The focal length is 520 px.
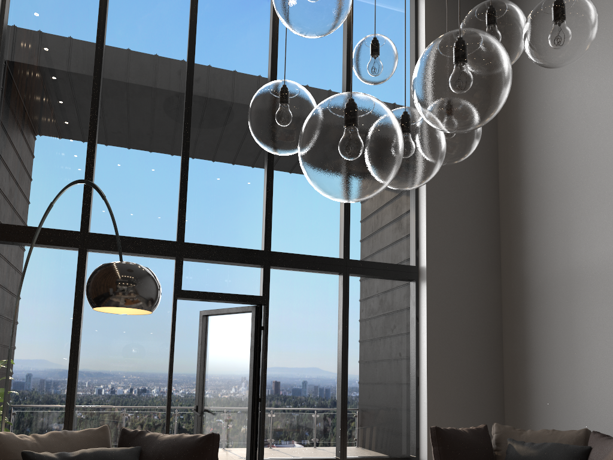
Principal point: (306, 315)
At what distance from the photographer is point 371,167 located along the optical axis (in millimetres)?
1102

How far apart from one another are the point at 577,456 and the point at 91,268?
438 centimetres

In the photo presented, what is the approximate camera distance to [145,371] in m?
4.89

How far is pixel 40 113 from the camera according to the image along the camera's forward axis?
4875mm

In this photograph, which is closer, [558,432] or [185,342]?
[558,432]

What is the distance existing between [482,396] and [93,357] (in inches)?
156

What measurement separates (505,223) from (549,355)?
1.62 meters

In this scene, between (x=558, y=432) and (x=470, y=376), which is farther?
(x=470, y=376)

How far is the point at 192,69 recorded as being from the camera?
17.3 feet

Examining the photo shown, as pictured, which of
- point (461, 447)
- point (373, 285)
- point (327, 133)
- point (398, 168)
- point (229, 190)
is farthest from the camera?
point (373, 285)

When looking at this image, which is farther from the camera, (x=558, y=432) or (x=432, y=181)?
(x=432, y=181)

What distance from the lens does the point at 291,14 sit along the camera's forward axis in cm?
148

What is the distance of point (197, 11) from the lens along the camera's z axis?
17.9ft

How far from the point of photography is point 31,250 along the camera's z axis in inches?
140

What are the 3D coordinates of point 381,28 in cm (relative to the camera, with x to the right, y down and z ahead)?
(88, -336, 614)

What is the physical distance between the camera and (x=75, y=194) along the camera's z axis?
16.0ft

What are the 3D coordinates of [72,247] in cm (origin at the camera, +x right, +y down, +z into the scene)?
(-211, -61, 473)

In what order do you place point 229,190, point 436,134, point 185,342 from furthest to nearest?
point 185,342, point 229,190, point 436,134

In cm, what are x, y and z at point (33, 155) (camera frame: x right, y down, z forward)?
(-250, -147, 481)

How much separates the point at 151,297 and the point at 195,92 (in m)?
3.81

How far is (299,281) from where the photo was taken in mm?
5457

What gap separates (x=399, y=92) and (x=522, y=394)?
3.67m

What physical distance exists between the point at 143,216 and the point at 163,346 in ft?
4.16
